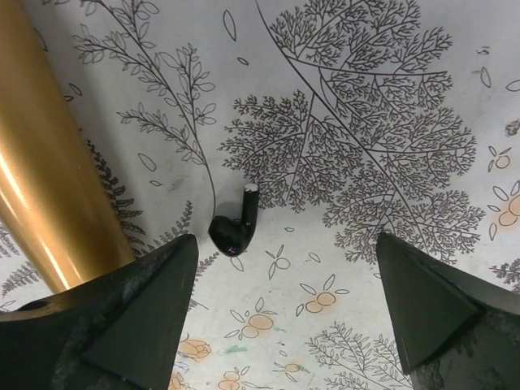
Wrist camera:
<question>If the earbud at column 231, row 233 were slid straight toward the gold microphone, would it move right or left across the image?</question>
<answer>Left</answer>
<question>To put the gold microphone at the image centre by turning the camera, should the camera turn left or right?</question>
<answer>Left</answer>
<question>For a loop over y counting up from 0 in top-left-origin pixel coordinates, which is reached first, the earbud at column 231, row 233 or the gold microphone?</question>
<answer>The gold microphone</answer>
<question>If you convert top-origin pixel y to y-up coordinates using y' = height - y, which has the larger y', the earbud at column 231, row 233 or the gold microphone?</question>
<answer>The gold microphone</answer>
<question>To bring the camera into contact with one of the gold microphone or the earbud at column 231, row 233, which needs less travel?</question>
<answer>The gold microphone</answer>
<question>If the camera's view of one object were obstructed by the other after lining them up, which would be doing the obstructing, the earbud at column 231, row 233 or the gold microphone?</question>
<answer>The gold microphone</answer>
